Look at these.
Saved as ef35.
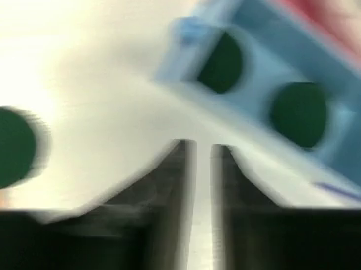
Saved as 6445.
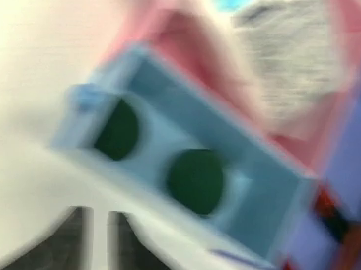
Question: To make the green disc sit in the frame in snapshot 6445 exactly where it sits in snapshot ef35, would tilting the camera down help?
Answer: yes

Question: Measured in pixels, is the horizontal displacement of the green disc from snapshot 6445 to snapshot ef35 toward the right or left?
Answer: right

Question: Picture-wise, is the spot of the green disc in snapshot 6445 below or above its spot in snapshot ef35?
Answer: below

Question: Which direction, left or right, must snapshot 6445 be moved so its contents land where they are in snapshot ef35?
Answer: right

